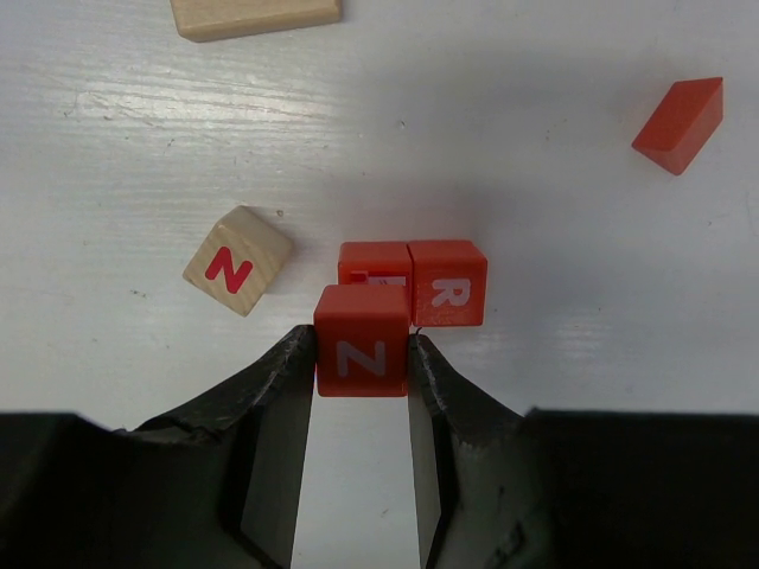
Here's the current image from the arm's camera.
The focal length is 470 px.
Query: If the camera photo were rotated 360 degrees, which side of the tan block at pixel (204, 20) would the red block at pixel (678, 129) appear on: left or right?
Result: Right
Query: If a laser pointer's dot moved from the red lettered cube at pixel (362, 323) to the tan block at pixel (204, 20) on a screen displaying this picture, would it travel right or left?
Result: Left
Query: A pointer held at the tan cube at pixel (243, 251) should indicate the red block at pixel (678, 129). Which way in the image does it aim horizontally, left or right?
Result: Right
Query: A crop window is centered on the red lettered cube at pixel (362, 323). To re-center it on the tan cube at pixel (243, 251), which way should it slide, left or right?
Result: Left
